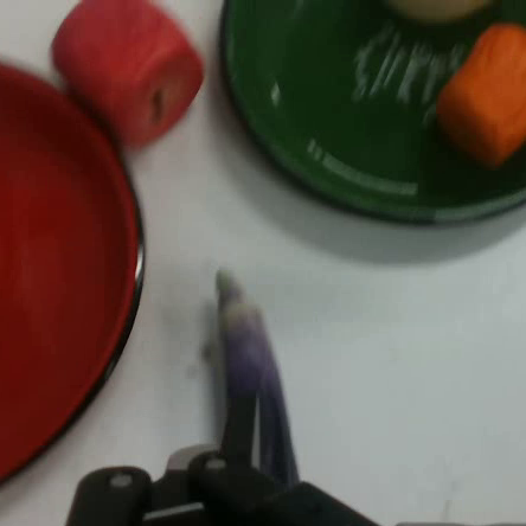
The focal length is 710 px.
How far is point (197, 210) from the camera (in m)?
0.41
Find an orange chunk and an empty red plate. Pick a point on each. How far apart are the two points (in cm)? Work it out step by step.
Orange chunk: pixel (505, 88), depth ~ 36.5 cm
Empty red plate: pixel (10, 274), depth ~ 39.5 cm
Offset across the image ~ 27.8 cm
Depth offset = 39.5 - 36.5 = 3.0 cm
Straight-line distance = sqrt(offset across the image**2 + depth offset**2) = sqrt(27.8**2 + 3.0**2) = 28.0 cm
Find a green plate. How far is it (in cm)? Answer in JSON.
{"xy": [389, 132], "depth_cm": 42.2}
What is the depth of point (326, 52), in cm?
43.8
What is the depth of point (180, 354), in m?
0.38
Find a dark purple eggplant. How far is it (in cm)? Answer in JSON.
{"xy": [251, 354], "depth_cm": 35.1}
